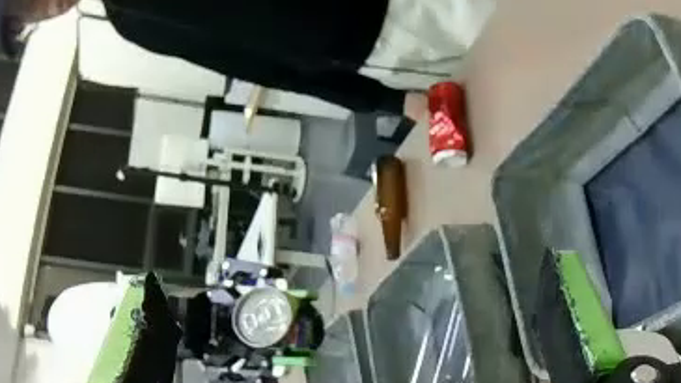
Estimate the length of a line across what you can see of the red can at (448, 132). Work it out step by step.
Real size ≈ 12.8 cm
Endpoints: (447, 81), (450, 165)
Size in the image = sqrt((450 - 447)^2 + (165 - 81)^2) = 84 px
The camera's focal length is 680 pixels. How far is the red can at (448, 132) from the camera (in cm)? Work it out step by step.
Depth = focal length * real size / size in the image = 680 * 12.8 / 84 = 103.6 cm
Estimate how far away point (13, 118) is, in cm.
593.3
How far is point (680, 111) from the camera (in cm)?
55.1
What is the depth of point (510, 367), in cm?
69.3
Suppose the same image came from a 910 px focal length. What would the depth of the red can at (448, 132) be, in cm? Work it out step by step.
Depth = focal length * real size / size in the image = 910 * 12.8 / 84 = 138.7 cm
